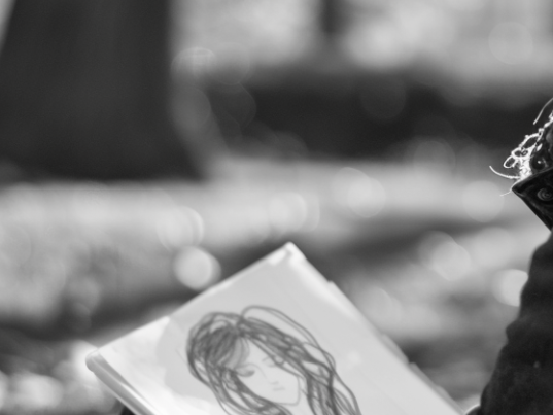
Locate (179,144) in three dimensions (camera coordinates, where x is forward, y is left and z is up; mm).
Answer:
(11004, 727, 473)

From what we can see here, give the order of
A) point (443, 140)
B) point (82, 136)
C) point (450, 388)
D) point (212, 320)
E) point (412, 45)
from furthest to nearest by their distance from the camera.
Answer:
point (412, 45) → point (443, 140) → point (82, 136) → point (450, 388) → point (212, 320)

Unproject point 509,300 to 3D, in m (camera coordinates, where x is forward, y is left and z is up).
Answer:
(7.92, -1.27, -0.51)

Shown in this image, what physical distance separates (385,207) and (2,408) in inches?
262

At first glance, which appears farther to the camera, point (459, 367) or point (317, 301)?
point (459, 367)

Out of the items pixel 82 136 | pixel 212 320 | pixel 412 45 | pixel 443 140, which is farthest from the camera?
pixel 412 45

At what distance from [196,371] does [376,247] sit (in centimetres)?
739

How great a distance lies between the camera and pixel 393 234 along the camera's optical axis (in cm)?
1002

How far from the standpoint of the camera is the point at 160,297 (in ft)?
23.6

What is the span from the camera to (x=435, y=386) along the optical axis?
2.36m

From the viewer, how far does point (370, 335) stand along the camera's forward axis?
2317mm

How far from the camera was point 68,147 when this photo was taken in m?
10.6

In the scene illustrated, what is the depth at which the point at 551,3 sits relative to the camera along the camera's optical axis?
1645 inches

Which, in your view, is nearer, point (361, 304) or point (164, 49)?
point (361, 304)

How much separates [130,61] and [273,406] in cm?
880

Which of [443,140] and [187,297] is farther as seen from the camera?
[443,140]

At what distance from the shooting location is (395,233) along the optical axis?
10.1 m

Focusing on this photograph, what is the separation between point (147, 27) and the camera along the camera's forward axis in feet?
35.5

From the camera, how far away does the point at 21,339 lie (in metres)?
6.19

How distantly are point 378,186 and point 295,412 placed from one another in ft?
36.2

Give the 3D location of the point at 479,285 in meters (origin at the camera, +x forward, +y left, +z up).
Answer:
(8.31, -1.16, -0.45)

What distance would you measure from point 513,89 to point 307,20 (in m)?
23.8

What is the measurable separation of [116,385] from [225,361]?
0.23 metres
